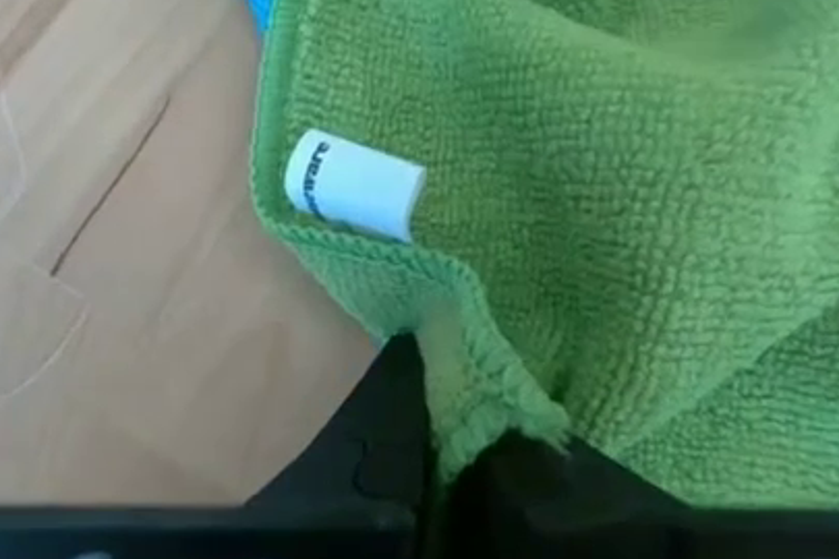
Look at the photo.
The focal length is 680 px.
The physical length of the small white tag comes to roughly 2.2cm.
The estimated width of the small white tag is 1.3cm.
The distance from the camera to the lime green towel is 10.9cm.
